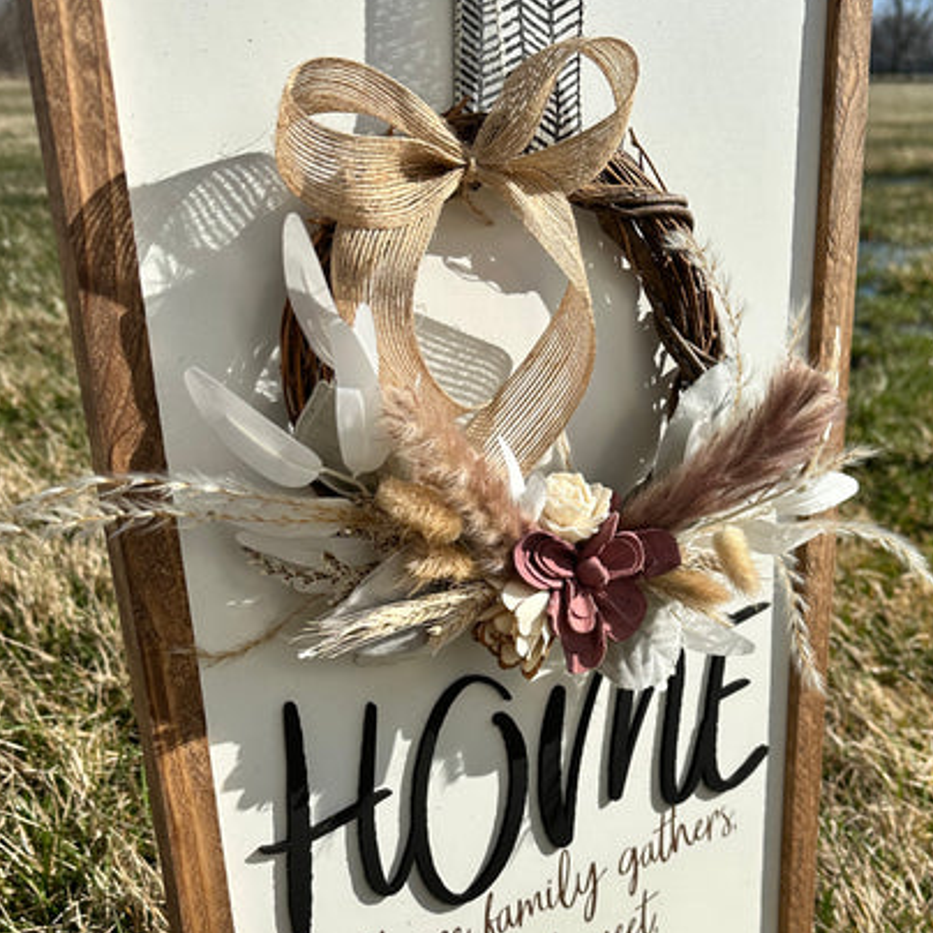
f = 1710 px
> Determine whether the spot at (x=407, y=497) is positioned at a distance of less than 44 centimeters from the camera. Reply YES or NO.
NO.
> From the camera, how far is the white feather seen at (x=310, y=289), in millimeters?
760 millimeters.
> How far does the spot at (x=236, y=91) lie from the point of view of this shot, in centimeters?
75.1 centimeters.
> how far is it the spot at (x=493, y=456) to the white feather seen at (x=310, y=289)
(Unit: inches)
4.7 inches.
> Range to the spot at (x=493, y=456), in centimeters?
82.3 centimeters.
